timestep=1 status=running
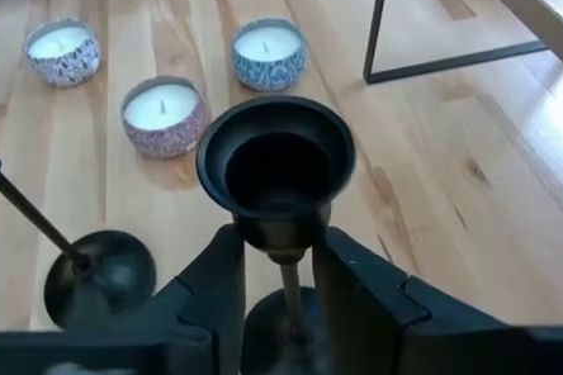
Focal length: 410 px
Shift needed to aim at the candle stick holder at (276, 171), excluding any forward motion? 0.1 inches to the left and 0.8 inches up, then it's aligned.
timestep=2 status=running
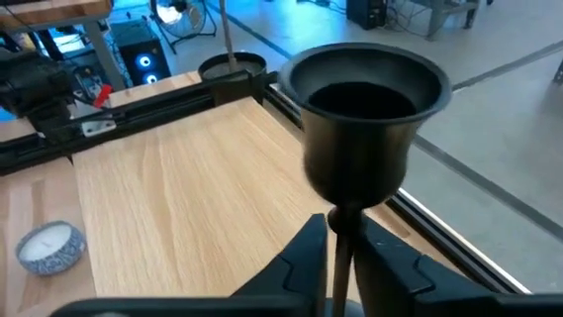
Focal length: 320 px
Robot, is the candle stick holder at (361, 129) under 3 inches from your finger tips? yes
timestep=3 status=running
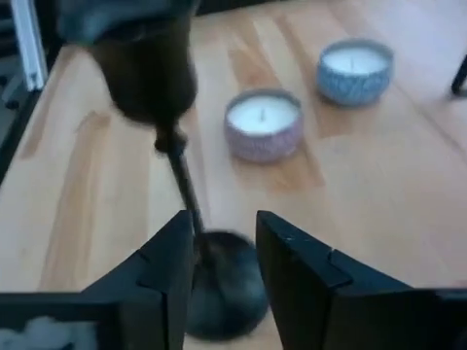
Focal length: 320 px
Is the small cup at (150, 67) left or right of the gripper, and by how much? Just about 0.9 inches to the left.
